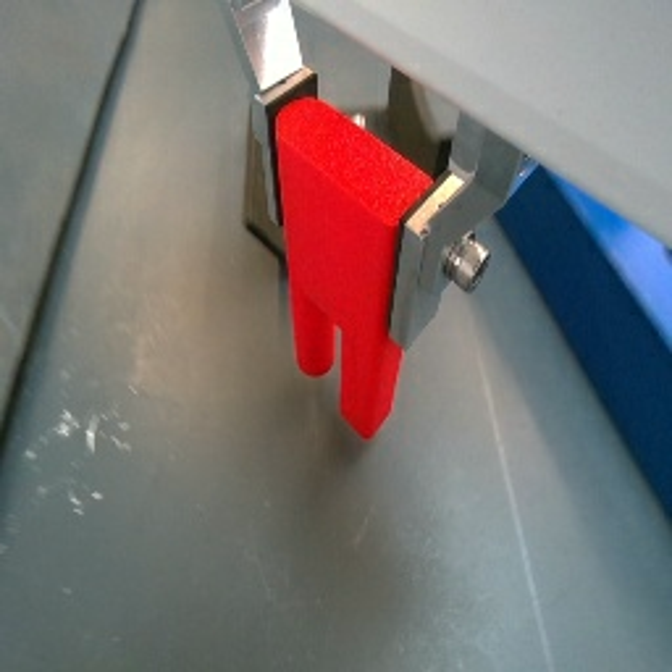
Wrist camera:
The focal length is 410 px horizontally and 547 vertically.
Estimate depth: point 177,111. 318 mm
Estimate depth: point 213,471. 200 mm
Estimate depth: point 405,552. 185 mm
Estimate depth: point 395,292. 131 mm
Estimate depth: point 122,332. 232 mm
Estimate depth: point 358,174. 124 mm
